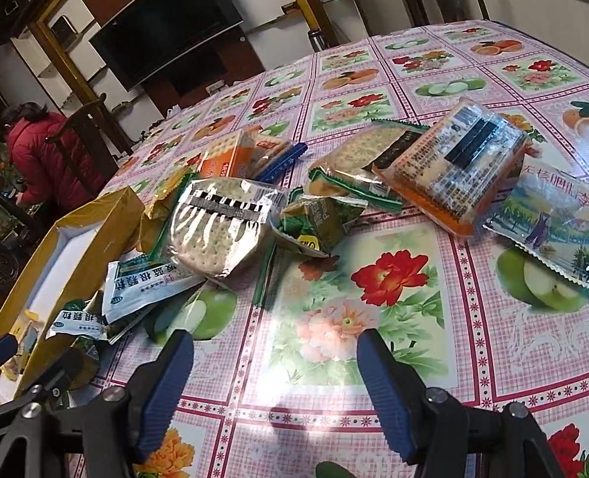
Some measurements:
Is the surface at x=329, y=436 more than 20 cm from where the picture was taken?

No

i need the depth for the orange-edged pack at x=460, y=165
[cm] Roughly is fine.

Its depth is about 15 cm.

Which is at less depth: the cracker pack at x=217, y=230 or the fruit-and-flower tablecloth at x=327, y=318?

Going with the fruit-and-flower tablecloth.

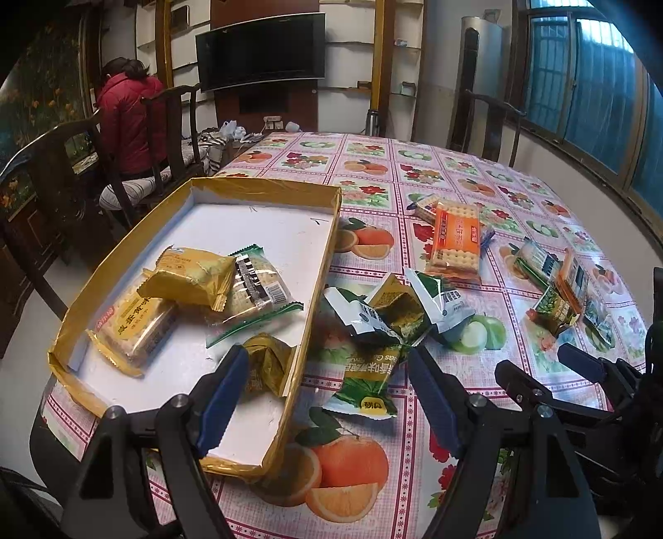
Is the tablecloth at x=372, y=166 more than 30 cm from where the picture was taken?

Yes

i need the depth for the green garlic-flavour pack at x=364, y=385
[cm] Roughly is fine.

Its depth is about 16 cm.

Which is at less depth: the yellow cracker packs at x=187, y=282 or the surface at x=291, y=330?

Going with the yellow cracker packs at x=187, y=282.

